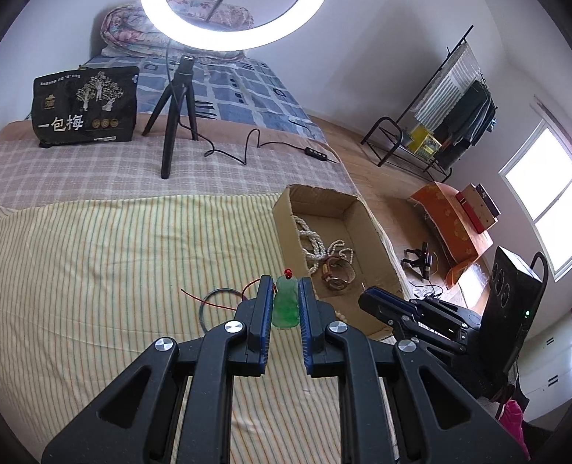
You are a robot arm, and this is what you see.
Query: Which has the lower depth value, the spot at (457, 252) or the spot at (292, 314)?
Result: the spot at (292, 314)
Query: Report the depth value at the spot at (105, 324). Measure in cm.
Result: 17.4 cm
Query: How far away from the viewer does the spot at (95, 181) sit, in cm?
Result: 25.3 cm
Query: what is distance of the spot at (299, 125) to the camera
Measure in cm.
Result: 70.9 cm
Query: What is the true 3D distance from the spot at (95, 181) to the spot at (299, 125), in cm?
Result: 63.6 cm
